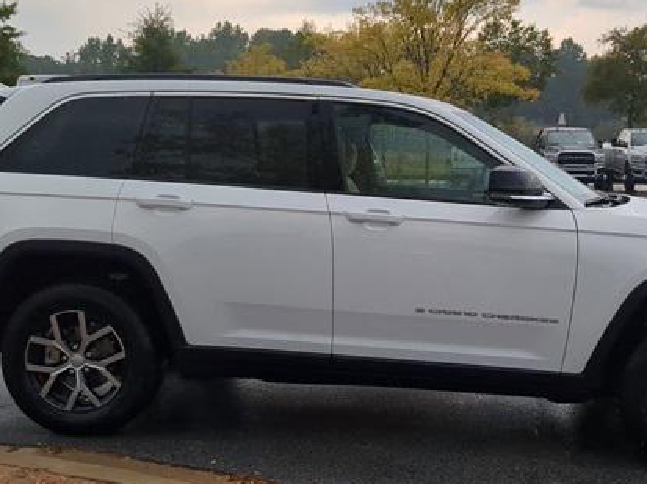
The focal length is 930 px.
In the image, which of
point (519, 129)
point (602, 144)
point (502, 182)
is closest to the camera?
point (502, 182)

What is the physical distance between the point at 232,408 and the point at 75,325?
1248 millimetres

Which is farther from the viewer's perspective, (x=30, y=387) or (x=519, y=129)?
(x=519, y=129)

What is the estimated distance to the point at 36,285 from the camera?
17.7 ft

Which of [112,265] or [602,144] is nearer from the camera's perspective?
[112,265]

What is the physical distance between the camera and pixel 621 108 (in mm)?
52730

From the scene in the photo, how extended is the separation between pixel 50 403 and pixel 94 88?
1790 millimetres

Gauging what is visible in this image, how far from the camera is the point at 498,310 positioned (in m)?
4.76

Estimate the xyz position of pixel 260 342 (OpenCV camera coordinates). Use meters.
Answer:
(-0.34, 0.54, 5.06)

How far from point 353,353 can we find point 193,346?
884 mm

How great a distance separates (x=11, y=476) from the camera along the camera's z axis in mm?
4442

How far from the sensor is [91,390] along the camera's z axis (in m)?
5.28

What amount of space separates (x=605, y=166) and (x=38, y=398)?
30.7m

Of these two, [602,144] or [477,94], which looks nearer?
[477,94]

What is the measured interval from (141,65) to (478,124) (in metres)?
41.1

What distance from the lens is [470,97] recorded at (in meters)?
28.8

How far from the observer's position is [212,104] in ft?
17.3

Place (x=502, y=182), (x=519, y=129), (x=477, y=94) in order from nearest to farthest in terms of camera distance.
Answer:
(x=502, y=182) → (x=477, y=94) → (x=519, y=129)

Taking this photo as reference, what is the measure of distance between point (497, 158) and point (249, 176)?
134 centimetres

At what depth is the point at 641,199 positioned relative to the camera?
5.59 m

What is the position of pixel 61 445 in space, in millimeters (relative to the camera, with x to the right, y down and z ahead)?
(-1430, 1117, 5192)

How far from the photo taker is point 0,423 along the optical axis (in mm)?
5649

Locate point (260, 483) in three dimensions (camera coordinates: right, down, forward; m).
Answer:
(-0.31, 1.20, 4.63)
